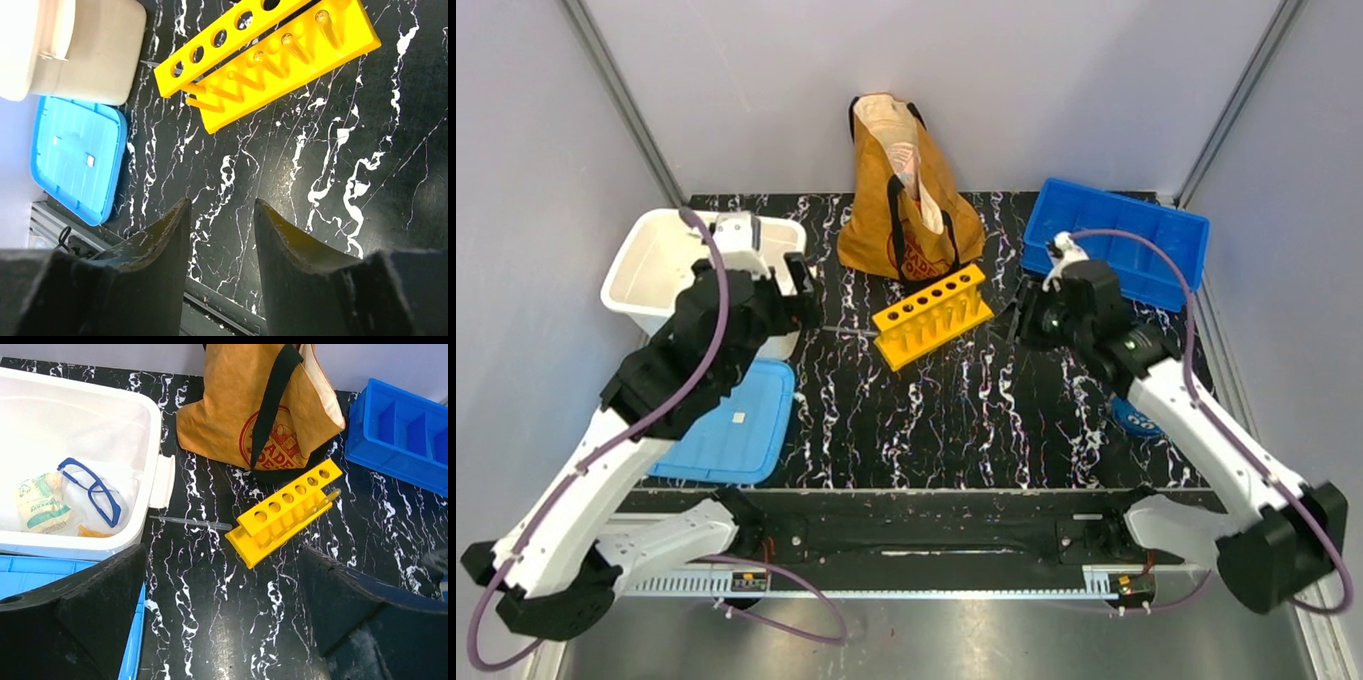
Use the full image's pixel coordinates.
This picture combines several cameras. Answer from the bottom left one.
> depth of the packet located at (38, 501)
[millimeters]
Around 443 mm.
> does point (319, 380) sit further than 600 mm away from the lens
No
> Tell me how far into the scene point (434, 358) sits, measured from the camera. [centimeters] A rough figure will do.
Point (434, 358) sits about 67 cm away.
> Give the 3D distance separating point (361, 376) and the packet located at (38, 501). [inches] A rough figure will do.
Somewhere around 31 in.
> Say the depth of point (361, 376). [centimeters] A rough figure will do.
The camera is 71 cm from point (361, 376).
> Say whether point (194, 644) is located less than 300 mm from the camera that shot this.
No
